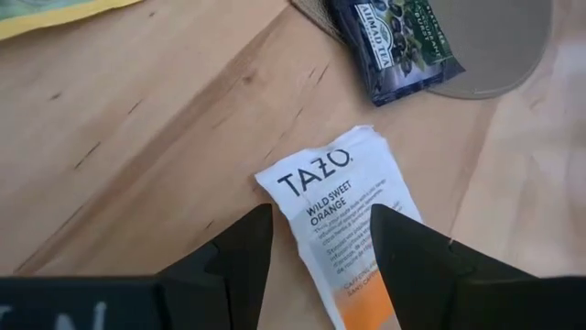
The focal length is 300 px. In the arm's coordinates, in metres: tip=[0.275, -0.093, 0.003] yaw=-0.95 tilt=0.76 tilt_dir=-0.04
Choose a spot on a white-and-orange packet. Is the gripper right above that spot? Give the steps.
White-and-orange packet: at (352, 233)
Where the gripper would land: (314, 220)
Error right in the picture ≈ 0.020 m
Error up in the picture ≈ -0.005 m
Picture right, in the arm's axes = (cos(yaw), sin(yaw)) = (cos(-0.95), sin(-0.95)) = (0.582, -0.813)
Picture up, in the arm's axes = (-sin(yaw), cos(yaw)) = (0.813, 0.582)
Move = error right × picture right + error up × picture up = 0.020 × (0.582, -0.813) + (-0.005) × (0.813, 0.582) = (0.008, -0.019) m
Goal = tip + move = (0.275, -0.093) + (0.008, -0.019) = (0.283, -0.112) m
Distance to move = √(0.008² + (-0.019)²) = 0.021 m
Lined up (within 0.02 m)? 0.021 ≥ 0.02, so no
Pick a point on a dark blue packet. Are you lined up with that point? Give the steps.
Dark blue packet: at (397, 46)
Where the gripper would land: (314, 220)
Error right in the picture ≈ 0.044 m
Error up in the picture ≈ 0.086 m
Picture right, in the arm's axes = (cos(yaw), sin(yaw)) = (cos(-0.95), sin(-0.95)) = (0.582, -0.813)
Picture up, in the arm's axes = (-sin(yaw), cos(yaw)) = (0.813, 0.582)
Move = error right × picture right + error up × picture up = 0.044 × (0.582, -0.813) + 0.086 × (0.813, 0.582) = (0.096, 0.014) m
Goal = tip + move = (0.275, -0.093) + (0.096, 0.014) = (0.371, -0.079) m
Distance to move = √(0.096² + 0.014²) = 0.097 m
Lined up (within 0.02 m)? 0.097 ≥ 0.02, so no
